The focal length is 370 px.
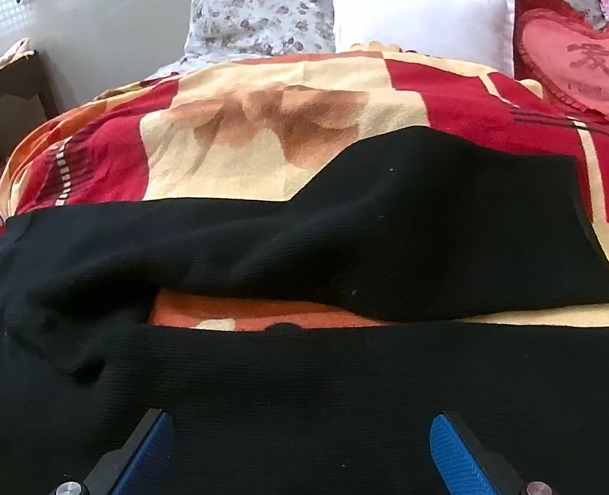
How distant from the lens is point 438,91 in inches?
14.54

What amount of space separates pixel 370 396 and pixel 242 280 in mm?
91

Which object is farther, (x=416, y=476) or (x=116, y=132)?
(x=116, y=132)

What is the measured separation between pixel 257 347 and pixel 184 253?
7.8cm

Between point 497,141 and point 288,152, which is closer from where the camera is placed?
point 497,141

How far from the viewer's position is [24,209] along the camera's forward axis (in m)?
0.367

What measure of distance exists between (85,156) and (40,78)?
1.485m

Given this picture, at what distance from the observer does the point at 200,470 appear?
0.134 metres

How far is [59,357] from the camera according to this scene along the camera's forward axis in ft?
0.579

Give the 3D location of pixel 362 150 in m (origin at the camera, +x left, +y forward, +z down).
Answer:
(-0.035, 0.218, -0.060)

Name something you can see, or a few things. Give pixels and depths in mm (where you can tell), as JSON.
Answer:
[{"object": "pants", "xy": [293, 371], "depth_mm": 164}, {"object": "pillow", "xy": [419, 22], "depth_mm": 608}, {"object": "heart cushion", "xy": [592, 64]}]

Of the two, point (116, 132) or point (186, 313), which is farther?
point (116, 132)

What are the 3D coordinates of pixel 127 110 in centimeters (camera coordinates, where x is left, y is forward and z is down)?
(20.1, 37.6, -16.9)

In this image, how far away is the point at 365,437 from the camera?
5.57 inches

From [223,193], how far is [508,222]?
0.211 metres

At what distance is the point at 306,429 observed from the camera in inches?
5.76

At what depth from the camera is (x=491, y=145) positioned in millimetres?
235

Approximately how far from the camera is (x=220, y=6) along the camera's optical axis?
2.590ft
